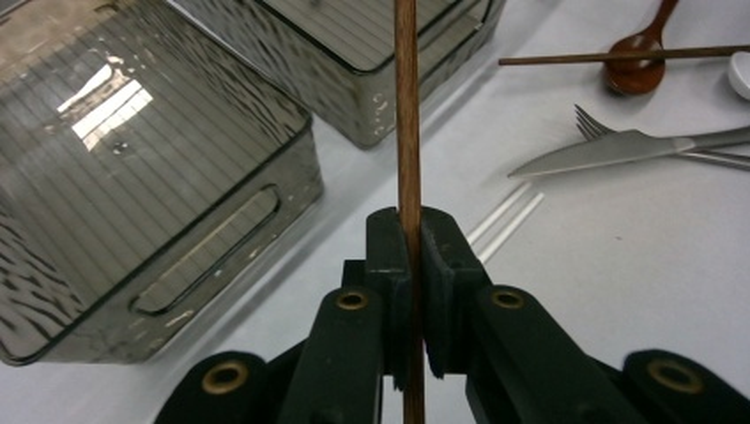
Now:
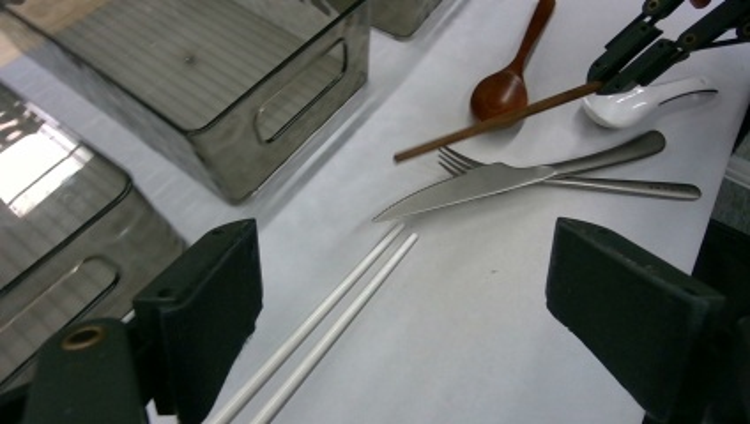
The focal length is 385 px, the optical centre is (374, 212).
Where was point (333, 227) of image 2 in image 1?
[460, 179]
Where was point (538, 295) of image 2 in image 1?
[665, 266]
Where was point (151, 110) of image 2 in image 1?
[321, 48]
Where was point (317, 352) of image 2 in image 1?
hidden
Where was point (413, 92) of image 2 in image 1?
[539, 51]
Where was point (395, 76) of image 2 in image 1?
[521, 33]
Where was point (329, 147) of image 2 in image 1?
[455, 101]
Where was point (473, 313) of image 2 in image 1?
[597, 276]
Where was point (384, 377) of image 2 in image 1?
hidden
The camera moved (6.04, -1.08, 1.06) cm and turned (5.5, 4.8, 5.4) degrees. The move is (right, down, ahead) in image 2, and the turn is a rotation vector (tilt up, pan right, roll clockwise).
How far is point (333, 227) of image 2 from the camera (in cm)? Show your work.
Match in image 1: (460, 179)
Lens distortion: small
Without the rotation = (460, 179) rotated by (-5.5, -4.8, -5.4) degrees = (425, 210)
Parallax in x = 425 − 333 = 92 px
Pixels from centre = 425 − 374 = 51 px
Depth = (focal length × move right − pixels from centre × move ahead) ÷ parallax = (385 × 6.04 − 51 × 1.06) ÷ 92 = (2325.4 − 54.06) ÷ 92 = 2271.34 ÷ 92 = 24.7 cm
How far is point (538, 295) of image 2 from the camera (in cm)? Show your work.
Match in image 1: (665, 266)
Lens distortion: small
Without the rotation = (665, 266) rotated by (-5.5, -4.8, -5.4) degrees = (626, 275)
Parallax in x = 626 − 538 = 88 px
Pixels from centre = 626 − 374 = 252 px
Depth = (focal length × move right − pixels from centre × move ahead) ÷ parallax = (385 × 6.04 − 252 × 1.06) ÷ 88 = (2325.4 − 267.12) ÷ 88 = 2058.28 ÷ 88 = 23.4 cm
